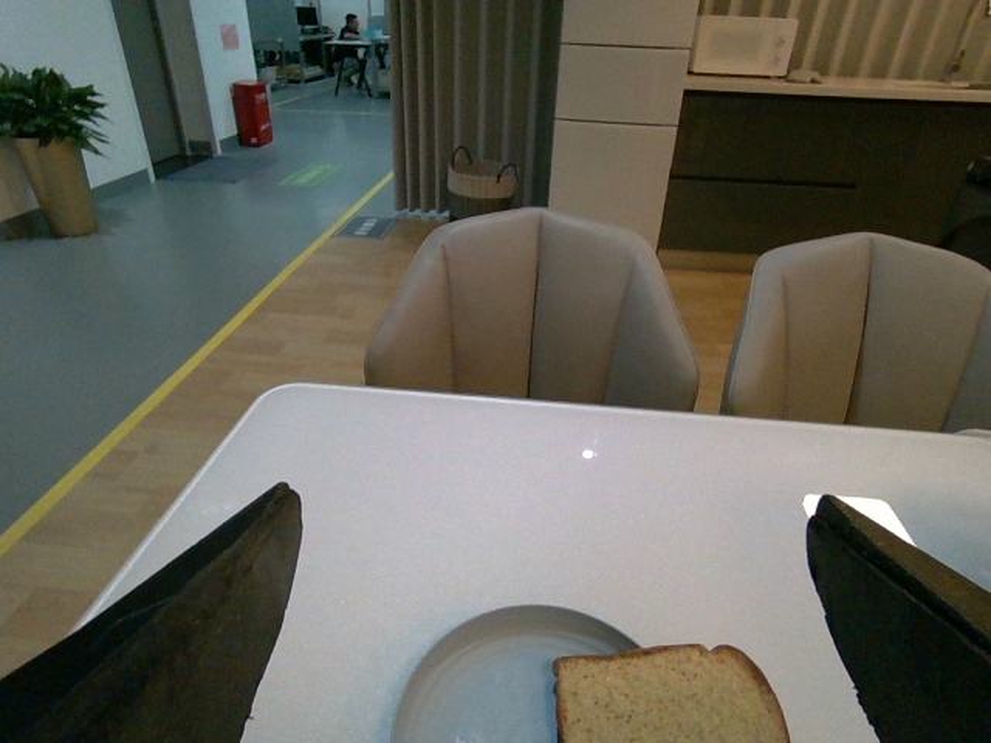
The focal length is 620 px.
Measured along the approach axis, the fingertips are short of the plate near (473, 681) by 201 mm.
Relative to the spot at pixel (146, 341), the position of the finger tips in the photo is lower.
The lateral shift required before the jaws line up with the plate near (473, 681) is 24 mm left.
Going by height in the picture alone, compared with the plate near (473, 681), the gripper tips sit higher.
